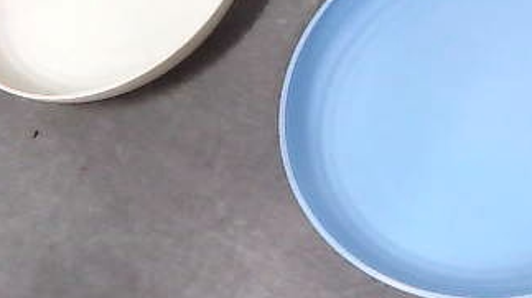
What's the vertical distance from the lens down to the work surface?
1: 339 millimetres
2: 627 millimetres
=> 1
